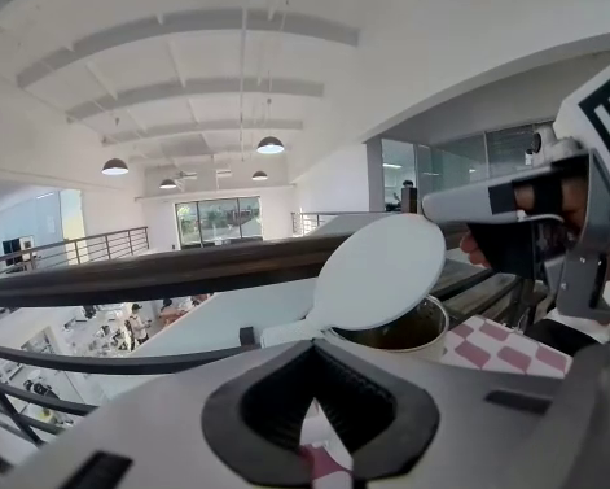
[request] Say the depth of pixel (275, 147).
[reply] Approximately 332.5 cm.
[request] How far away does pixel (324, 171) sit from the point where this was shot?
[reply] It's roughly 450.4 cm from the lens.
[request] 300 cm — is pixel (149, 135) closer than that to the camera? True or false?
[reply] False.
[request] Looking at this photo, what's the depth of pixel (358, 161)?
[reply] Around 326.5 cm.
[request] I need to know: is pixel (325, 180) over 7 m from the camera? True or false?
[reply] False.
